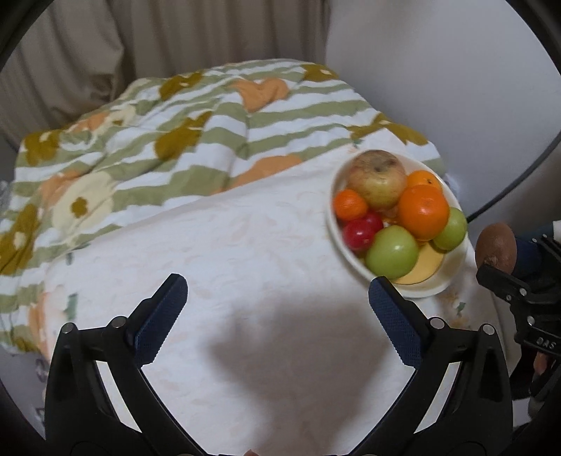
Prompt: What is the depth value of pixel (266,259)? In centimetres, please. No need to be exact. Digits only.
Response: 22

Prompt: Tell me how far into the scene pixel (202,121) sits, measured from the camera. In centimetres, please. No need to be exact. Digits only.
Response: 60

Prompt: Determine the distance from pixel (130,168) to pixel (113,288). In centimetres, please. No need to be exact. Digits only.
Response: 45

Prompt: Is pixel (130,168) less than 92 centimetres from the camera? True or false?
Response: True.

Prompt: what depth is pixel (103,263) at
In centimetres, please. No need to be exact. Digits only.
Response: 21

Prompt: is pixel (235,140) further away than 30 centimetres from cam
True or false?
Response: True.

